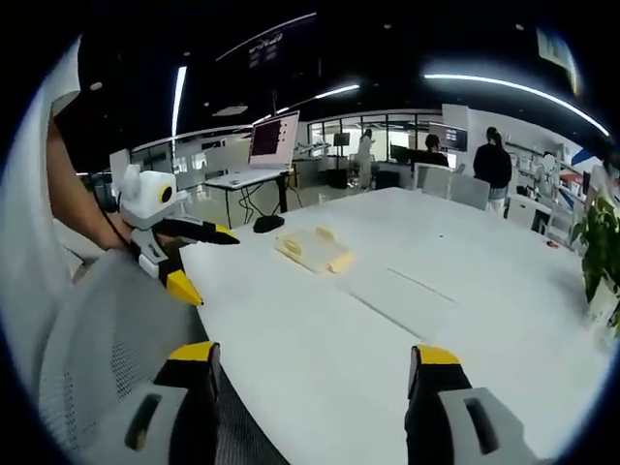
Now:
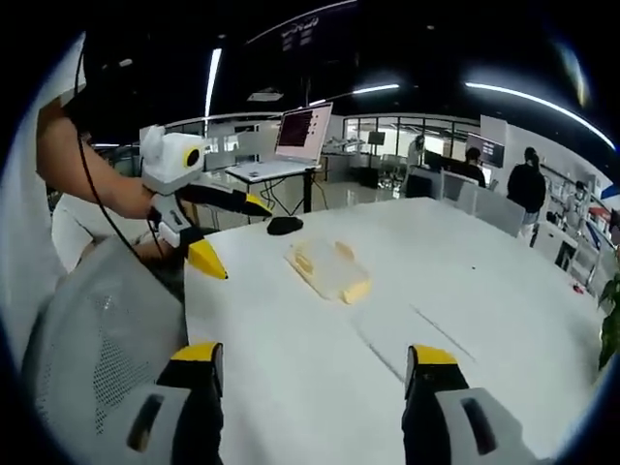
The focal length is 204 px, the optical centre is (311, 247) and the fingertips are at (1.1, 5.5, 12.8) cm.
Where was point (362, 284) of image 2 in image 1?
[345, 256]
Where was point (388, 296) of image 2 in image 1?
[370, 264]
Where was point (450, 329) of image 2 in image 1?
[432, 284]
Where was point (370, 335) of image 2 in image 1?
[360, 294]
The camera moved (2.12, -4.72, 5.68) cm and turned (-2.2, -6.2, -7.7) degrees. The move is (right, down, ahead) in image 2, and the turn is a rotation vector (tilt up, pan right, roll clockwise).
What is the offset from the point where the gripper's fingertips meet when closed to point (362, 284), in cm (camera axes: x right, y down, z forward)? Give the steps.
Same point in image 1: (345, 256)
Lens distortion: small
Corrected for the turn = (345, 256) rotated by (2.2, 6.2, 7.7) degrees = (367, 254)
Disparity in y = 254 - 284 = -30 px
Pixels from centre = 254 - 247 = 7 px
Depth = (focal length * move down - pixels from centre * move ahead) / disparity = (204 * (-4.72) - 7 * 5.68) / (-30) = (-962.88 - 39.76) / (-30) = -1002.64 / (-30) = 33.4 cm
Right of the camera: about 8.6 cm
Down from the camera: about 6.2 cm
From the fingertips = (right, down, depth) - fingertips = (8.6, 6.2, 33.4) - (1.1, 5.5, 12.8) = (7.5, 0.7, 20.6) cm
Would the fingertips close on that exact spot? no
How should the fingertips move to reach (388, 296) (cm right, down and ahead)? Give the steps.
Same point in image 1: (370, 264)
Lens distortion: too large to triangulate
Depth: about 32.4 cm
Right of the camera: about 13.2 cm
Down from the camera: about 8.4 cm
From the fingertips = (right, down, depth) - fingertips = (13.2, 8.4, 32.4) - (1.1, 5.5, 12.8) = (12.1, 2.9, 19.6) cm
Would the fingertips close on that exact spot? no
